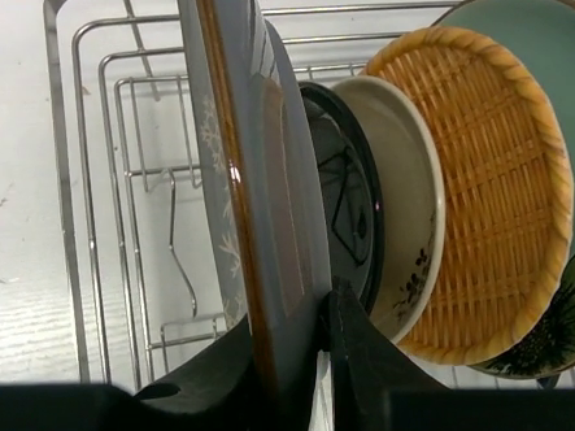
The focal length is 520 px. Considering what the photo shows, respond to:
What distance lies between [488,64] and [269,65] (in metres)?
0.150

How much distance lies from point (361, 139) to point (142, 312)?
195mm

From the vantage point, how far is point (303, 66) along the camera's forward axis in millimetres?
385

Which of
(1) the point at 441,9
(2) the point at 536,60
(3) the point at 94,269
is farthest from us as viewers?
(1) the point at 441,9

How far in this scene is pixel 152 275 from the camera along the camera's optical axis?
344mm

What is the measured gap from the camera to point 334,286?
0.139 m

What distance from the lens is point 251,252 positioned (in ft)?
0.319

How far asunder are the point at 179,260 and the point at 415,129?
0.624 ft

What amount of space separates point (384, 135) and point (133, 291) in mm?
198

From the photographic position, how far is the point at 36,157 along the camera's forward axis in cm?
35.0

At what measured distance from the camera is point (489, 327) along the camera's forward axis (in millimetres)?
234

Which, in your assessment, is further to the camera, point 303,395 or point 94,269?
point 94,269

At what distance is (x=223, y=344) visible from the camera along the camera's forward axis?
0.098 metres

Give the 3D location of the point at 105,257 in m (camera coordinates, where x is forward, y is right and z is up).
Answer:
(0.343, -0.117, -0.028)

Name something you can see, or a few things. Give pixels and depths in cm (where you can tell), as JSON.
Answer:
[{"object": "silver wire dish rack", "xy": [78, 182]}, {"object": "orange woven plate", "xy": [489, 195], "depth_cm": 23.2}, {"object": "cream plate", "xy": [412, 208], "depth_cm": 22.7}, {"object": "glossy black plate", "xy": [347, 195], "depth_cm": 23.5}]

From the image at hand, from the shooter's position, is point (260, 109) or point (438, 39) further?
point (438, 39)

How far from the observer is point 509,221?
0.224 metres

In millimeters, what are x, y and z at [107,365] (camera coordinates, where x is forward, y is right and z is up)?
(328, -112, -94)
